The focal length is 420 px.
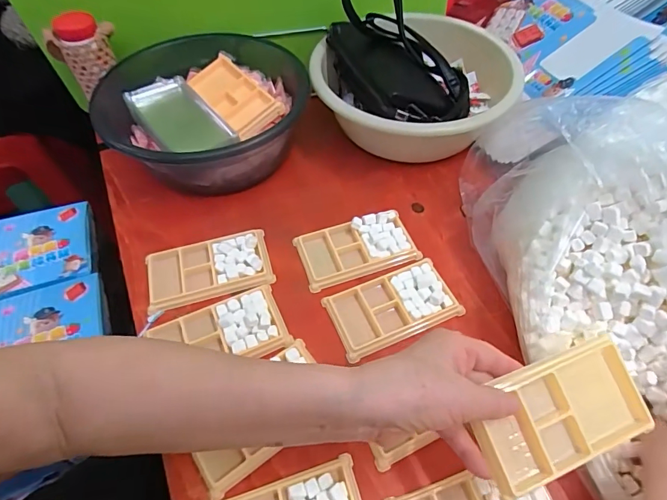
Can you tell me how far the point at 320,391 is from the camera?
26.4cm

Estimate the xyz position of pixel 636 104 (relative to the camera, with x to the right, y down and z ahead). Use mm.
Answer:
(264, -127, 350)

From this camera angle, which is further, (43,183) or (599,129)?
(43,183)

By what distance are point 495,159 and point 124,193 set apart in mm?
506

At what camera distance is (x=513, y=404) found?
295 millimetres

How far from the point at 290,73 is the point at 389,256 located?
0.34 meters

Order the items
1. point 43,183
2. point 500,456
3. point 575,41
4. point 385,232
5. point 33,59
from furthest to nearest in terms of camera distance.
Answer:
point 43,183
point 33,59
point 575,41
point 385,232
point 500,456

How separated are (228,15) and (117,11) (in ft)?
0.57

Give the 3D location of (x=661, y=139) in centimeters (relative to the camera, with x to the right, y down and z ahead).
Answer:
(27.7, -9.3, 33.8)

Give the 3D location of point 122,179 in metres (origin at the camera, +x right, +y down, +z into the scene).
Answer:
(-0.292, -0.098, 0.600)

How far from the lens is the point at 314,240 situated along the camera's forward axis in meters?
0.52

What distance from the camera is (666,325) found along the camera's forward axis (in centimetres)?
35.9

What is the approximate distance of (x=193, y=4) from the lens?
0.72 metres

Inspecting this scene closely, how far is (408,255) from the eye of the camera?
1.621ft

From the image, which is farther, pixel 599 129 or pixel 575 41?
pixel 575 41

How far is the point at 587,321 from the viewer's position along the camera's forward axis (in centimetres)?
36.7

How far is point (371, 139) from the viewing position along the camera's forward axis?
0.55 meters

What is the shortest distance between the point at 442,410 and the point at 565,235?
0.22m

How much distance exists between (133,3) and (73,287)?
0.48 meters

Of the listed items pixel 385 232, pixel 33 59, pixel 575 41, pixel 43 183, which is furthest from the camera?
pixel 43 183

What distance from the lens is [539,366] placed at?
0.32 m

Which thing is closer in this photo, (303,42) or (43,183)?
(303,42)

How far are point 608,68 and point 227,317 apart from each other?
0.54 m
